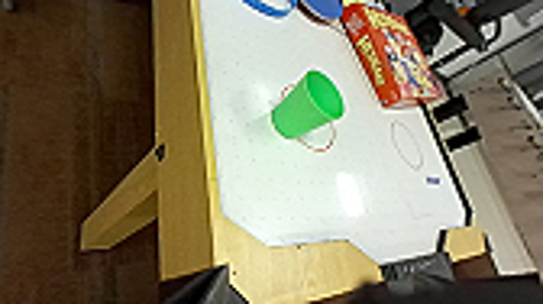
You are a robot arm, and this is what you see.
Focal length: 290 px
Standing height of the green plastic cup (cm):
9
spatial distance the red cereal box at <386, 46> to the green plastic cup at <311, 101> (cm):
48
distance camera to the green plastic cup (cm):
38
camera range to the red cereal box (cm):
75
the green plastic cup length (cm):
11
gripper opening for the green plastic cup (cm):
7
